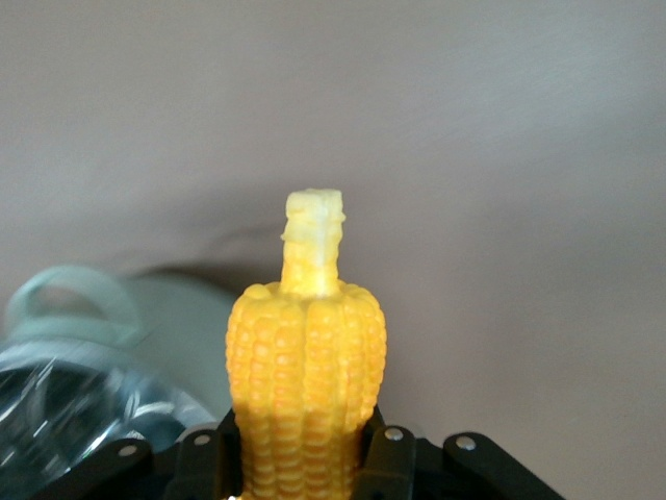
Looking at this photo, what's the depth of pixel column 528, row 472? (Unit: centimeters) The depth is 9.7 cm.
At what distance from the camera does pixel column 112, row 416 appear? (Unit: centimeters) Looks like 23.7 cm.
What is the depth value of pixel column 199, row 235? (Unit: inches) About 12.9 in from the camera.
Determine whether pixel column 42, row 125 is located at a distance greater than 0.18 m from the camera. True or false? true
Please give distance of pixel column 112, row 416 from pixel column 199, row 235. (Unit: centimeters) My estimate is 14.4 cm.
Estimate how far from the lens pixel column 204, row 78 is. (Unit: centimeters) 29.7 cm.
